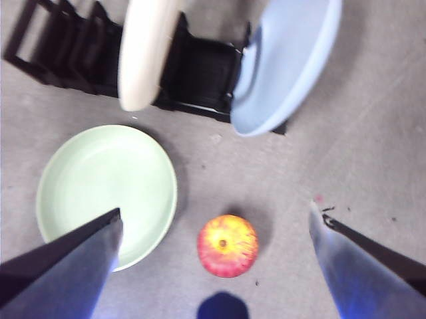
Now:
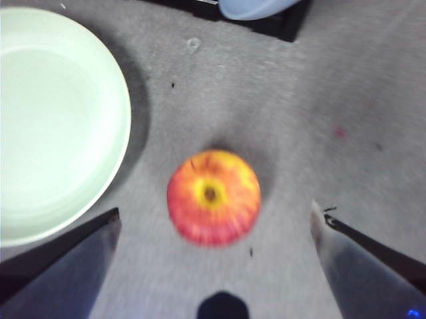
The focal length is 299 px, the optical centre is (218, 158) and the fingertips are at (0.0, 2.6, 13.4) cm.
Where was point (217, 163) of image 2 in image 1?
[226, 223]
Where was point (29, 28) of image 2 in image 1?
[113, 136]
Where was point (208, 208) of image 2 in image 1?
[221, 252]
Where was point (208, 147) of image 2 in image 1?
[226, 209]
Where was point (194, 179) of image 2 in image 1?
[212, 233]
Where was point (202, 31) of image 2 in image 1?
[222, 130]
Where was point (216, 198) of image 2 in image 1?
[226, 245]
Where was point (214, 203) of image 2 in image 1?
[225, 248]
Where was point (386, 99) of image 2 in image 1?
[353, 173]
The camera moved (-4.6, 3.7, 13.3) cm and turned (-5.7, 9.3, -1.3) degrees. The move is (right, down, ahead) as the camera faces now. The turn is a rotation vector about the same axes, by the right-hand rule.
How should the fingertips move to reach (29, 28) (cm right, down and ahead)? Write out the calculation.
In image 1: (113, 136)
Lens distortion: small
Corrected for the turn = (113, 136) rotated by (5.7, -9.3, 1.3) degrees = (54, 100)
Parallax in y = 100 − 28 = 72 px
Pixels from centre = 100 − 158 = -58 px
Depth = (focal length × move down − pixels from centre × move ahead) / parallax = (299 × 3.7 − (-58) × 13.3) / 72 = (1106.3 − (-771.4)) / 72 = 1877.7 / 72 = 26.1 cm
Right of the camera = (x − centre x) × depth / focal length = (29 − 218) × 26.1 / 299 = -16.5 cm
Down from the camera = (y − centre y) × depth / focal length = (28 − 158) × 26.1 / 299 = -11.3 cm
Offset = (right, down, depth) − fingertips = (-16.5, -11.3, 26.1) − (0.0, 2.6, 13.4) = (-16.5, -13.9, 12.7) cm
If I closed now, would that point be between the fingertips? no
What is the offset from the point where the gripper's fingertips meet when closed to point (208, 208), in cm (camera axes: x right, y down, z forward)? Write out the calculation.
In image 1: (221, 252)
Lens distortion: small
Corrected for the turn = (221, 252) rotated by (5.7, -9.3, 1.3) degrees = (171, 221)
Parallax in x = 171 − 208 = -37 px
Pixels from centre = 171 − 218 = -47 px
Depth = (focal length × move right − pixels from centre × move ahead) / parallax = (299 × (-4.6) − (-47) × 13.3) / (-37) = (-1375.4 − (-625.1)) / (-37) = -750.3 / (-37) = 20.3 cm
Right of the camera = (x − centre x) × depth / focal length = (208 − 218) × 20.3 / 299 = -0.7 cm
Down from the camera = (y − centre y) × depth / focal length = (208 − 158) × 20.3 / 299 = 3.4 cm
Offset = (right, down, depth) − fingertips = (-0.7, 3.4, 20.3) − (0.0, 2.6, 13.4) = (-0.7, 0.8, 6.9) cm
If I closed now, would that point be between the fingertips? no
